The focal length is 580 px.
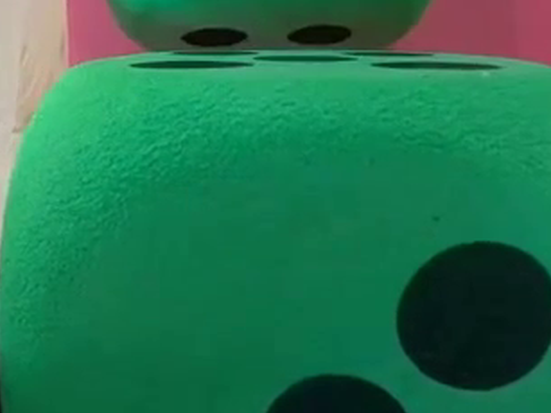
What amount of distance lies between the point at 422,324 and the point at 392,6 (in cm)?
7.2

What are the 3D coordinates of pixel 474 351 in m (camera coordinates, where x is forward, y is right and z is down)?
(0.066, 0.022, 0.016)

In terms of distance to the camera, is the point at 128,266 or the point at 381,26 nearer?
the point at 128,266

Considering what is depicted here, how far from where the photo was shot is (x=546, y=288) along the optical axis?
65mm

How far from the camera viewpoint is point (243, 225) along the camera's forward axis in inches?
2.44

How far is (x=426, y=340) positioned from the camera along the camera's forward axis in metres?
0.065

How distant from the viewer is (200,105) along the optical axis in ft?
0.201

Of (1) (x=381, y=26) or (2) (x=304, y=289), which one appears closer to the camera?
(2) (x=304, y=289)

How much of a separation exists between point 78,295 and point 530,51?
176 mm

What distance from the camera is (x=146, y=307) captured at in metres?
0.063

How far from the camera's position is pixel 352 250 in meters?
0.063

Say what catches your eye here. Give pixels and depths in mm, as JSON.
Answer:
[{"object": "green die", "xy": [327, 270], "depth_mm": 63}]

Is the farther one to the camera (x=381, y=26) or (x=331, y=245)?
(x=381, y=26)

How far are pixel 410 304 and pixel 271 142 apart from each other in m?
0.023

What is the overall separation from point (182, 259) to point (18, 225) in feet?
0.063

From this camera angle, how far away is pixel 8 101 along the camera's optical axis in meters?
0.184

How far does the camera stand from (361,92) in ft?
0.204

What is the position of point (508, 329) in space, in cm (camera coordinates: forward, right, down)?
(6.5, 2.5, 1.3)
